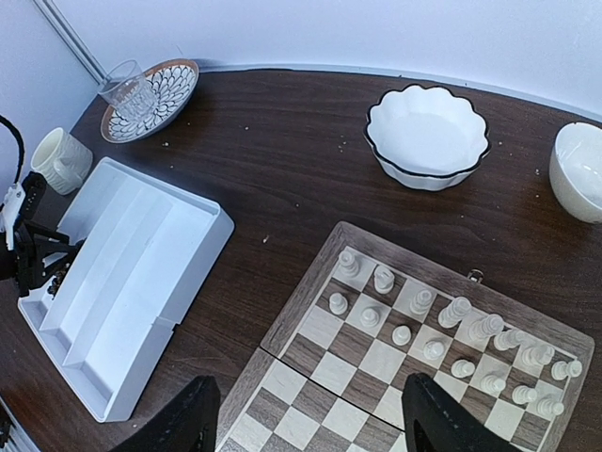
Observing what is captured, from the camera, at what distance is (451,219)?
0.311 metres

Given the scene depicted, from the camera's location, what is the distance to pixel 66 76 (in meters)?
0.573

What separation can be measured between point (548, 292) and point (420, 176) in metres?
0.182

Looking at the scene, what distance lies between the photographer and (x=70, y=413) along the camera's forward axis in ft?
0.955

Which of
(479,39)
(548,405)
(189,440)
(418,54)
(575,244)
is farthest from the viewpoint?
(418,54)

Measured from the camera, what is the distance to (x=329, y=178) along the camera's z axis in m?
0.366

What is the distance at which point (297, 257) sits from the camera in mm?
329

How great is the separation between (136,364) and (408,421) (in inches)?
11.33

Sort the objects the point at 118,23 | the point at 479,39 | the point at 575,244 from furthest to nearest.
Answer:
the point at 118,23
the point at 479,39
the point at 575,244

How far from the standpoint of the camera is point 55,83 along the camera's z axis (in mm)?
550

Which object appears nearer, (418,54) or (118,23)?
(418,54)

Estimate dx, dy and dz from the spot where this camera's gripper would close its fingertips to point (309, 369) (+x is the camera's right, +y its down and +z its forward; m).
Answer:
(0.002, 0.070, 0.160)

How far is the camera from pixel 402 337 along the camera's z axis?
0.244 meters

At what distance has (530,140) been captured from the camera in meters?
0.332

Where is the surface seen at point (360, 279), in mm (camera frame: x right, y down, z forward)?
(49, 50, 280)

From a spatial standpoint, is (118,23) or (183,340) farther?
(118,23)

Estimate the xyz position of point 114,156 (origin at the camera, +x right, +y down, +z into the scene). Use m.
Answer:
(-0.336, -0.117, 0.484)

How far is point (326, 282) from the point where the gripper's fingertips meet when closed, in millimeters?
193

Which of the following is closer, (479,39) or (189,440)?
(189,440)

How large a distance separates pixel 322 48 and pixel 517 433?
1.791 ft

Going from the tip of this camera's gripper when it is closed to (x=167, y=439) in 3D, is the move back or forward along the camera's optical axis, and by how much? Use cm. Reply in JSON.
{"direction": "back", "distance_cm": 3.3}

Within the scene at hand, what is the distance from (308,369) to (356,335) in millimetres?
50

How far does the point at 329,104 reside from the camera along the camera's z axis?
422mm

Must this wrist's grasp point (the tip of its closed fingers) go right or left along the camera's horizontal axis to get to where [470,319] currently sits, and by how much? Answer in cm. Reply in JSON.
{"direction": "right", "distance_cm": 14.0}

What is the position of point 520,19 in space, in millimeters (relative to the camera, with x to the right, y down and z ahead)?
(277, -263, 287)

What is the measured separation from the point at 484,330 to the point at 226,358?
23.9 centimetres

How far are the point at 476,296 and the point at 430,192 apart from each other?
12.8 centimetres
